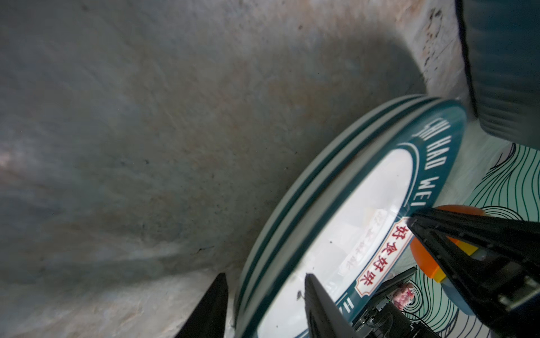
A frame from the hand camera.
[request] how far to the white plate @ (301, 250) from the fingertips
[A] 2.3 cm
[B] 4.3 cm
[reply] [B]
